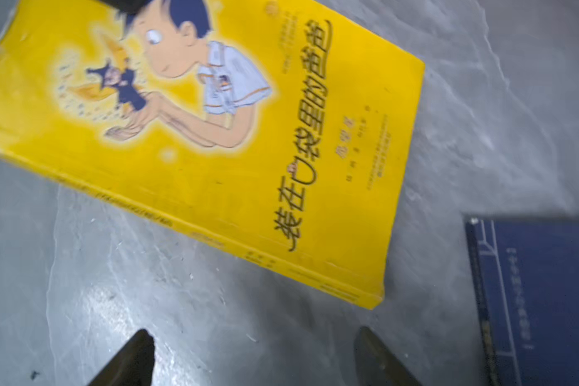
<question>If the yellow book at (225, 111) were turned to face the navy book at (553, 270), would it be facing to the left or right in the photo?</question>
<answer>right</answer>
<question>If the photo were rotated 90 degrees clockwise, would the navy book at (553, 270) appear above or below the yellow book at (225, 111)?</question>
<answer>below</answer>
